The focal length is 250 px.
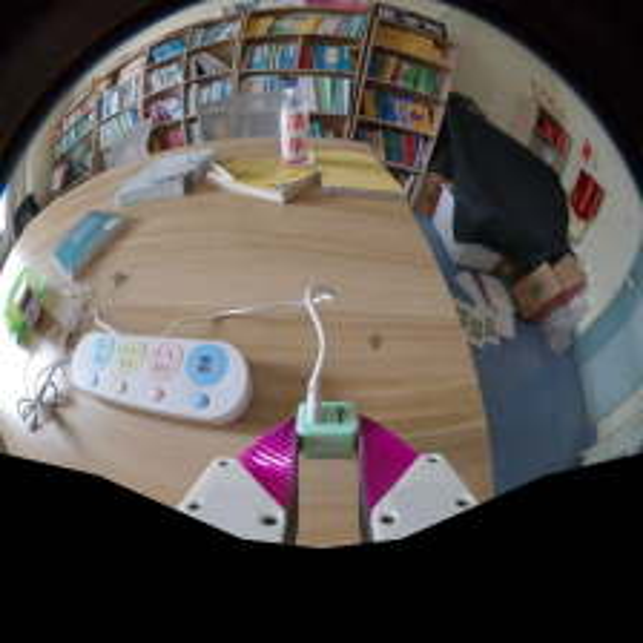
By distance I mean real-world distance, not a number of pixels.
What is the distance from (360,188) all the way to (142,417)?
1.677 feet

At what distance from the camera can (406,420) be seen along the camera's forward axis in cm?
22.3

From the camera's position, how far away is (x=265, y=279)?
0.307 m

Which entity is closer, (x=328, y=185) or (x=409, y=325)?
(x=409, y=325)

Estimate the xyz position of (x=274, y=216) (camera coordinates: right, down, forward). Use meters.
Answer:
(-0.079, -0.173, 0.387)

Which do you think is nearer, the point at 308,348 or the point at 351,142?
the point at 308,348

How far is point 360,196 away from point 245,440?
0.462m

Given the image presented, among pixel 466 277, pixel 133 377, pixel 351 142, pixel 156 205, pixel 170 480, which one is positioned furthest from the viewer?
pixel 466 277

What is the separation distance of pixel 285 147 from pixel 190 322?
42.9cm

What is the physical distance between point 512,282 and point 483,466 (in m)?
1.951

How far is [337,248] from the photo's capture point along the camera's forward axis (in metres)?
0.354

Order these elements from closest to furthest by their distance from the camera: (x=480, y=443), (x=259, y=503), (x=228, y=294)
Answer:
(x=259, y=503) → (x=480, y=443) → (x=228, y=294)

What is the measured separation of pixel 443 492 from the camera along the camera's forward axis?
6.7 cm

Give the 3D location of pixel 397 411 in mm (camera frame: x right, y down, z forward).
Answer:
(74, 89, 228)

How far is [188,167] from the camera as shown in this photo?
419 millimetres

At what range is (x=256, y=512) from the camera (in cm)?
6.3

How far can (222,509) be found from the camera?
6.2 cm

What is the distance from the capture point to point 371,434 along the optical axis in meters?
0.123

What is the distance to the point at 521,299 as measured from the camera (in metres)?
1.327

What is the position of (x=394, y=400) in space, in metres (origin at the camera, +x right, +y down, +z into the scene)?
(0.072, 0.079, 0.234)

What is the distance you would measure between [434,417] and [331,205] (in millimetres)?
381

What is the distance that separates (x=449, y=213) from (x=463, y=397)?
1717mm

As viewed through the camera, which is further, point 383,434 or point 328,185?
point 328,185
